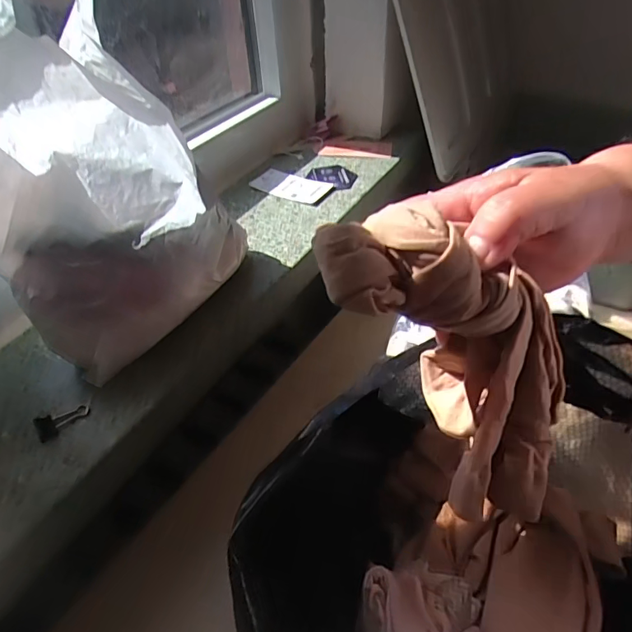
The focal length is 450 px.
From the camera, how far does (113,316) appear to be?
1.057ft

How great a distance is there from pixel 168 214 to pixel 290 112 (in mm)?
424

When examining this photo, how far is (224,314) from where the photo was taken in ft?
1.332

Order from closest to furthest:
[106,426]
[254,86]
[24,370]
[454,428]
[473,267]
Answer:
[473,267] < [454,428] < [106,426] < [24,370] < [254,86]

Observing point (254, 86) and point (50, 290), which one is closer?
point (50, 290)

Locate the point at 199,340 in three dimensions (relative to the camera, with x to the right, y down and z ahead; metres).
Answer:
(-0.099, 0.021, 0.380)

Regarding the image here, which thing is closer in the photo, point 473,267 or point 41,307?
point 473,267

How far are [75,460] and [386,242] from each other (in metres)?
0.264

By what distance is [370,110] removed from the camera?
0.641 meters

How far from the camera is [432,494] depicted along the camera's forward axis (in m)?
0.347

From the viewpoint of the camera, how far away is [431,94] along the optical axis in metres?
1.025

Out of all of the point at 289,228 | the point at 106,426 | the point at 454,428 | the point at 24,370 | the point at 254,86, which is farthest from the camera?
the point at 254,86

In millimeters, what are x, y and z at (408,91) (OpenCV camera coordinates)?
(127, -309, 616)

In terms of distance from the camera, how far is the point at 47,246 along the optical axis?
303mm

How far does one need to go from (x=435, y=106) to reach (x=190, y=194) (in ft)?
3.050

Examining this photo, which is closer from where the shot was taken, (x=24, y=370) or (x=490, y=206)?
(x=490, y=206)

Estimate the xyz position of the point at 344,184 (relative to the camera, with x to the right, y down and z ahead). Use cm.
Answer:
(3.8, -17.3, 59.0)

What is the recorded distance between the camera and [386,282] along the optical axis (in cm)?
18.0

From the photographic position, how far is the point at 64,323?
0.320m

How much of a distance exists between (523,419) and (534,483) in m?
0.033

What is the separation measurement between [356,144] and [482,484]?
1.811ft

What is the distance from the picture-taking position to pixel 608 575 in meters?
0.256

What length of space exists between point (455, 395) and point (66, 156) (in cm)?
29.1
